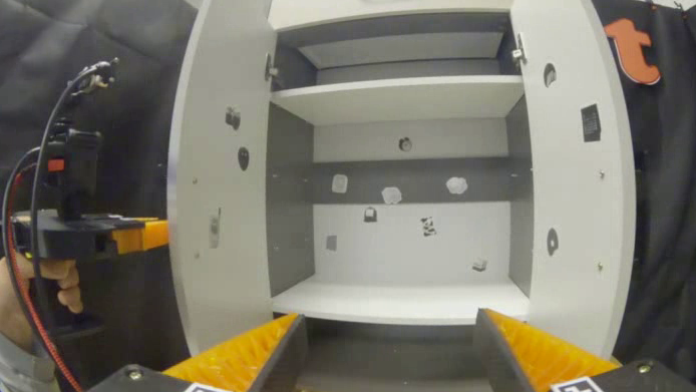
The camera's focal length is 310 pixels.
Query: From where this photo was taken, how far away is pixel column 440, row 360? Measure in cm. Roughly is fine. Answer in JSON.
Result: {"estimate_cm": 49}
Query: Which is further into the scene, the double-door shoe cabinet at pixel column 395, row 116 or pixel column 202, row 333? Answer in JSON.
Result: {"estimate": "double-door shoe cabinet at pixel column 395, row 116"}
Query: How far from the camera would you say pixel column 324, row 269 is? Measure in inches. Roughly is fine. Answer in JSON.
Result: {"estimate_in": 27}
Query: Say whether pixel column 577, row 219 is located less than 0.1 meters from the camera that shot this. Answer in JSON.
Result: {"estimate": false}
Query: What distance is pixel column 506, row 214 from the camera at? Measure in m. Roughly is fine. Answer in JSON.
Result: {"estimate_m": 0.58}
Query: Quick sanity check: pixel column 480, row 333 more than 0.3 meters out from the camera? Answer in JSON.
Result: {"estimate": false}
